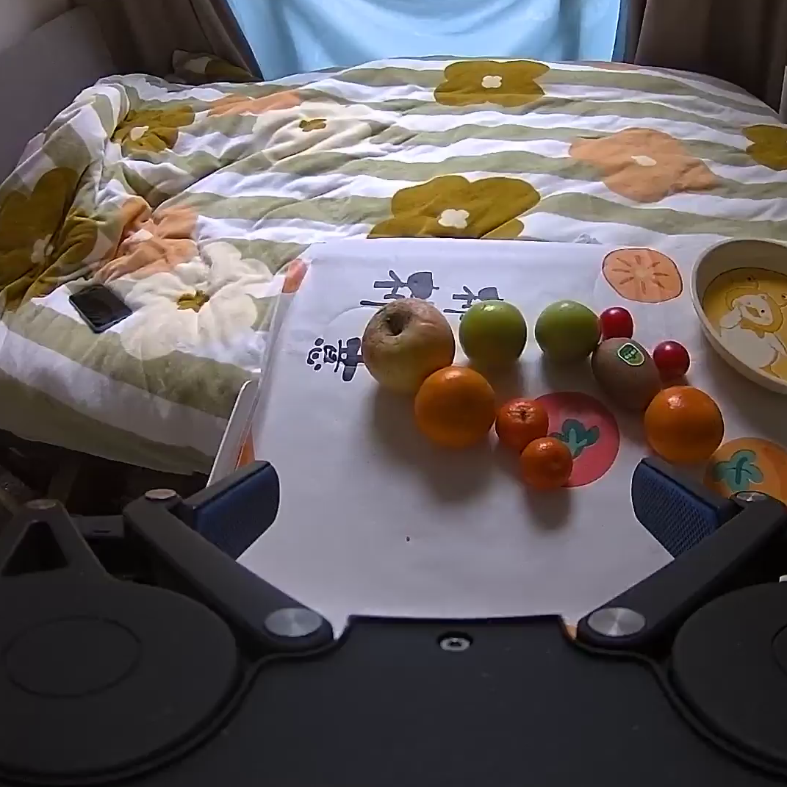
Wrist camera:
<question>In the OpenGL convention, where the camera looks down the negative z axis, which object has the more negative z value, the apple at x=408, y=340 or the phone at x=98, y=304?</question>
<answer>the phone</answer>
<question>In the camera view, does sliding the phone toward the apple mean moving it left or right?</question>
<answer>right</answer>
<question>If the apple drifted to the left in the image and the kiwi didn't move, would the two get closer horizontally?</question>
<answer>no</answer>
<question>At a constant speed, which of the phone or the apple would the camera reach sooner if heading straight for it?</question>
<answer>the apple</answer>
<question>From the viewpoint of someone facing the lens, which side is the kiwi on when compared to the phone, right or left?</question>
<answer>left</answer>
